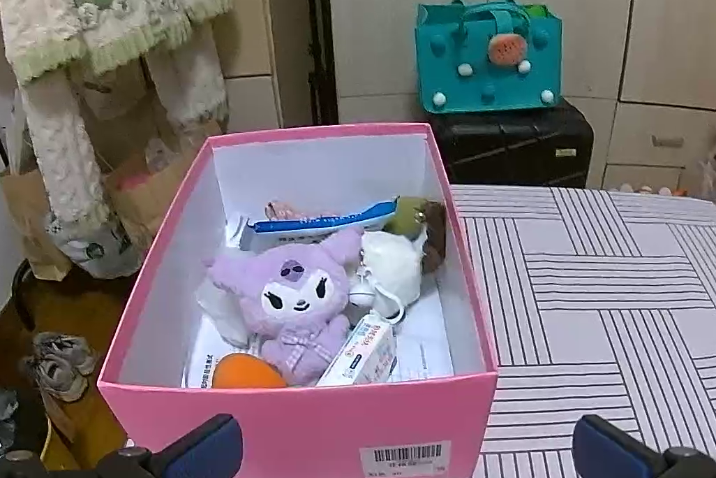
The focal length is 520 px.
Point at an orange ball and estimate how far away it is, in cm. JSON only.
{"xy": [247, 372], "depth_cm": 33.5}
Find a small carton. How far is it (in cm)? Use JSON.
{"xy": [362, 356], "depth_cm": 33.2}
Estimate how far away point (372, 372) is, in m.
0.344
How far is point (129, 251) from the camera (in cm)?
118.5
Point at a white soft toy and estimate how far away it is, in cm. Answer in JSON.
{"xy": [392, 268], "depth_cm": 37.6}
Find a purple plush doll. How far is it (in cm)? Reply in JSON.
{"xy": [296, 302], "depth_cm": 33.5}
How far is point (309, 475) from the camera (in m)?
0.289
